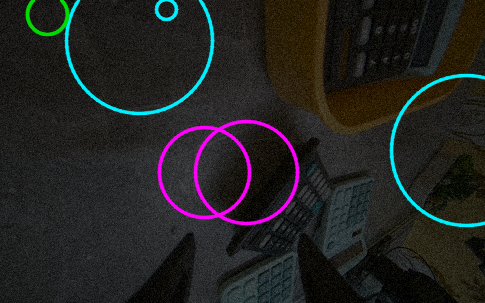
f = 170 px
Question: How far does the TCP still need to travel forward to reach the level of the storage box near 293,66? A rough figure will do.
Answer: 5 cm

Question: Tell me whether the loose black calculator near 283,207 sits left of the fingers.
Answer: no

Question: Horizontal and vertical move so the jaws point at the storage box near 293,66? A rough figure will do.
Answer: right by 3 cm; up by 8 cm

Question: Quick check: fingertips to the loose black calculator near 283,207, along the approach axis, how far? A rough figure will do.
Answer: 7 cm

